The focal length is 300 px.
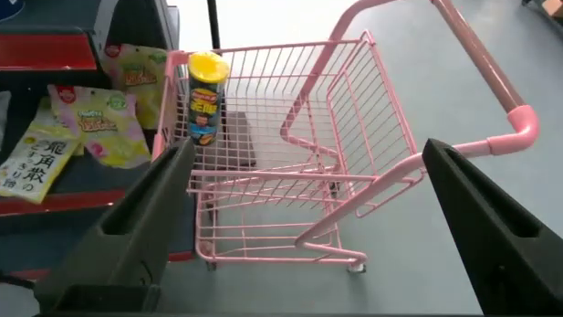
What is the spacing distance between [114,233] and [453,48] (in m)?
2.453

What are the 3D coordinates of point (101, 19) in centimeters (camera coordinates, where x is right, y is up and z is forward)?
(-22.9, 17.7, 38.4)

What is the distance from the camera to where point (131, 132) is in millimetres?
644

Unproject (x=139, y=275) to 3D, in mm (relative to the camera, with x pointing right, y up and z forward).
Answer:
(-36, -30, 76)

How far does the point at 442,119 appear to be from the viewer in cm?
172.9

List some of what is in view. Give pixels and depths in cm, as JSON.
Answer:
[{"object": "cart", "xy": [521, 123], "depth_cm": 43.4}]

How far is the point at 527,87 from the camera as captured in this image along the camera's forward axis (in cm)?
200.2

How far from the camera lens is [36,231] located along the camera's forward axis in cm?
100.0

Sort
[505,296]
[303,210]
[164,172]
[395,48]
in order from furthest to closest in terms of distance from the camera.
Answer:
[395,48]
[303,210]
[164,172]
[505,296]

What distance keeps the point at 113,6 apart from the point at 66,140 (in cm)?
44.0

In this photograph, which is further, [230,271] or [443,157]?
[230,271]

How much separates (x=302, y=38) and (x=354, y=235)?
134.0cm

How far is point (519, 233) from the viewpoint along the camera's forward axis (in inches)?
3.24

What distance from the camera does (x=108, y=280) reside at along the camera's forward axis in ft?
0.208

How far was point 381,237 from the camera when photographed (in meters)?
1.237

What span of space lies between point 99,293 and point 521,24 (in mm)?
3160

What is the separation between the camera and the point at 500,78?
475 mm

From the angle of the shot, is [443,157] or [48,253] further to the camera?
[48,253]
